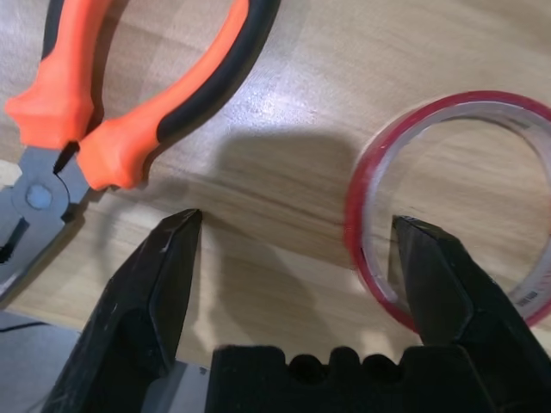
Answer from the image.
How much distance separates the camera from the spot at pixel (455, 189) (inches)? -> 5.2
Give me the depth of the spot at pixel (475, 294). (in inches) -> 3.1
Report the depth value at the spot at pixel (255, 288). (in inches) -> 5.3
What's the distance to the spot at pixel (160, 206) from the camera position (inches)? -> 5.1
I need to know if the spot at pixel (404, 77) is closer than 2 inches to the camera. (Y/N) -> N
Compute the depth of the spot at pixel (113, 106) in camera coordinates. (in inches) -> 4.9
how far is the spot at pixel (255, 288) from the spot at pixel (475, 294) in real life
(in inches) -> 3.1
